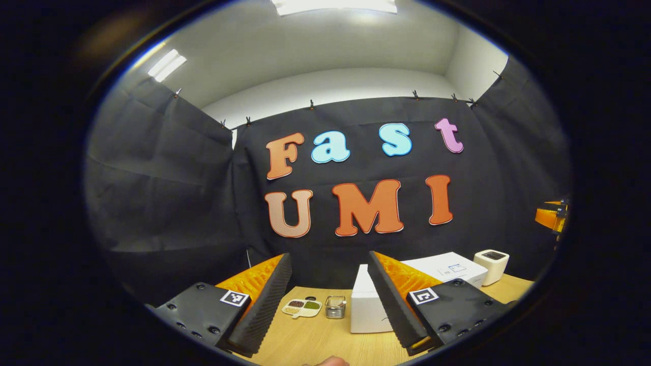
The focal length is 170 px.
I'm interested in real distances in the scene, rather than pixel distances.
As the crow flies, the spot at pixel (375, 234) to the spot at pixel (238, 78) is 2673 millimetres.
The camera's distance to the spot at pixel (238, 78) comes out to 1615 millimetres.
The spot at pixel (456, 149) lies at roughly 708 millimetres from the camera.
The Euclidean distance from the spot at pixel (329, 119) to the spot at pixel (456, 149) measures 860 millimetres.
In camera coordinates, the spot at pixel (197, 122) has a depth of 757 millimetres.
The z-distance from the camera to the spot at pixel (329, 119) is 1027 millimetres.
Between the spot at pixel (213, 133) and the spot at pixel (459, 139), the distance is 1641 millimetres.
